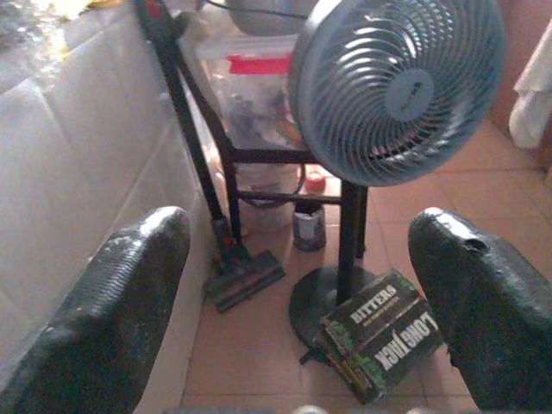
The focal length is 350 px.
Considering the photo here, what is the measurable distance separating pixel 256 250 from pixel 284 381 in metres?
0.387

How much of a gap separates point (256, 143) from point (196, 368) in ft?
1.800

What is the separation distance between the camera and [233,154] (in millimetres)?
850

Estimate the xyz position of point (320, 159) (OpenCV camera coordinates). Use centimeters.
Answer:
(5.1, -5.6, 42.8)

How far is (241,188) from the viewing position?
96.4 cm

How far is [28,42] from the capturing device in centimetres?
37.9

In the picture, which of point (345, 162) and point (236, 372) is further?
point (236, 372)

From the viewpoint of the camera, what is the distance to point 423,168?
0.465 meters

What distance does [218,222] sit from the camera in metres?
0.911

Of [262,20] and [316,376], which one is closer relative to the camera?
[262,20]

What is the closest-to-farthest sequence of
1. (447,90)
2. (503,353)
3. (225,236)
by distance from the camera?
(503,353)
(447,90)
(225,236)

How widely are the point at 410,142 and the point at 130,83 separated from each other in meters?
0.458

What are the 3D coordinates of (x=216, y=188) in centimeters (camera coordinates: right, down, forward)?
(-16.5, -4.7, 95.9)

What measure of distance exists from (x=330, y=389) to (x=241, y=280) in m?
0.342

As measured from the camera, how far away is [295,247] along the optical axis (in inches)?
42.22

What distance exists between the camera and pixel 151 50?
0.667 meters

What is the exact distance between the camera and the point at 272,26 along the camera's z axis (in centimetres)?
66.2

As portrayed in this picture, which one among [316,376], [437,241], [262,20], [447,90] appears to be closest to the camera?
[437,241]

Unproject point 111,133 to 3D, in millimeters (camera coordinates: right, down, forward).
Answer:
(-252, -110, 534)

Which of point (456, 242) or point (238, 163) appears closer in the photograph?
point (456, 242)

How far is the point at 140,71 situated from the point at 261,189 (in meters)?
0.440

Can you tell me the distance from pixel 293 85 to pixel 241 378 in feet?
2.240

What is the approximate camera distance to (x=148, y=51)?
659 mm
